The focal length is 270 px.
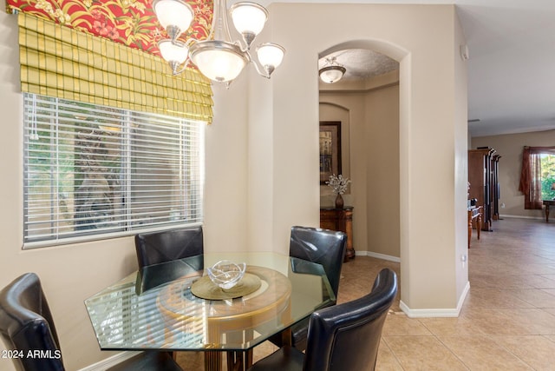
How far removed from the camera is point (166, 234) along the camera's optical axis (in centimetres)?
203

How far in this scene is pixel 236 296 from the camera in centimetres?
132

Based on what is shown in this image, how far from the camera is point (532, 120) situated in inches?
283

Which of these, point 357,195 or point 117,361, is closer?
point 117,361

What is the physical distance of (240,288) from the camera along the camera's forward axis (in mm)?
1423

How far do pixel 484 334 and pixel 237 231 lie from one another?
225 cm

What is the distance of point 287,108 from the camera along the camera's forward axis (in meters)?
2.45

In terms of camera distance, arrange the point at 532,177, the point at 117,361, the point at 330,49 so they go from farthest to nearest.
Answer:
1. the point at 532,177
2. the point at 330,49
3. the point at 117,361

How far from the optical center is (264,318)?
116 cm

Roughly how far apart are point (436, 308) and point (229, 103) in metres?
2.72

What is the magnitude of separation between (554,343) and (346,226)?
2.36 m

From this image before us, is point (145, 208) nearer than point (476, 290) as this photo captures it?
Yes

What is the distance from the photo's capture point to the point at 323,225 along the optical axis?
4086mm

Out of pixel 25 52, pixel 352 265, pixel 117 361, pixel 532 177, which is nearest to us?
pixel 25 52

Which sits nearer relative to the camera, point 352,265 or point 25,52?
point 25,52

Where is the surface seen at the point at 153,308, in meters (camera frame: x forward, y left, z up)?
(1.25, 0.57, -0.57)

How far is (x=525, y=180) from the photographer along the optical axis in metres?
8.53

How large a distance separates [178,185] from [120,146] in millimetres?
544

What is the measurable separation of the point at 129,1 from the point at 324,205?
3507mm

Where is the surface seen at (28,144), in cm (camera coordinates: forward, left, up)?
(160, 147, 24)

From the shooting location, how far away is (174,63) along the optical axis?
155cm

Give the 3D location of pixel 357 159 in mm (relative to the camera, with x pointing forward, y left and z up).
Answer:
(4531, -1340, 435)

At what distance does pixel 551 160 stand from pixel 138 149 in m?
11.4
